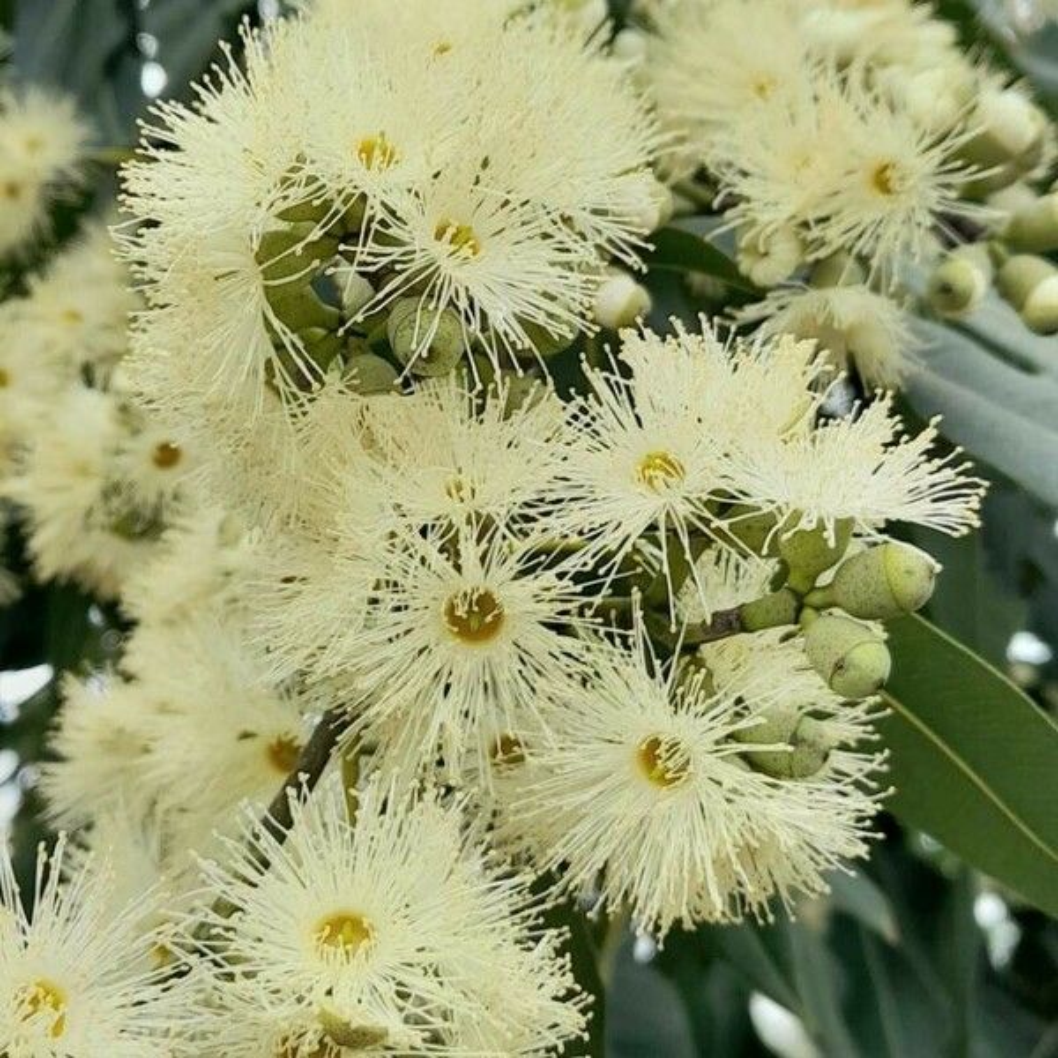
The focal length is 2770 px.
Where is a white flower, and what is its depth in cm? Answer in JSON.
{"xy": [385, 935], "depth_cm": 21.8}
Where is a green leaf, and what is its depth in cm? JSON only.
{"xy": [695, 258], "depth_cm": 28.2}
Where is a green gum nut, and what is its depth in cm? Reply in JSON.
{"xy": [880, 582], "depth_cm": 22.0}
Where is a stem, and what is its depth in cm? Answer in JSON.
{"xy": [307, 769], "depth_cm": 23.2}
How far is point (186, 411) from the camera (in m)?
0.238
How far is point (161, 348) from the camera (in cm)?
23.7
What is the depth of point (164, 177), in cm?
23.2
